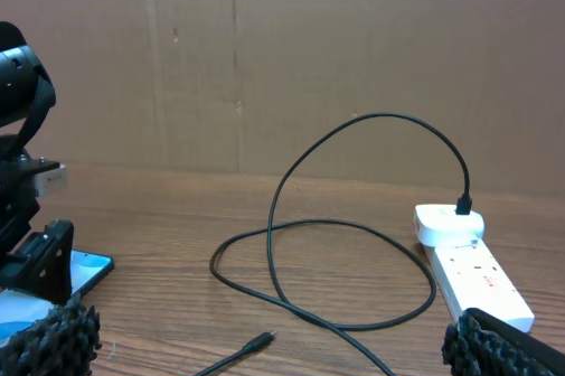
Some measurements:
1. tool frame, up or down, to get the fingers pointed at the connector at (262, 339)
It's down.
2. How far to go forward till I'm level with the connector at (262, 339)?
I'd say 15.6cm.
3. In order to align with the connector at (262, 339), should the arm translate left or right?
The answer is left.
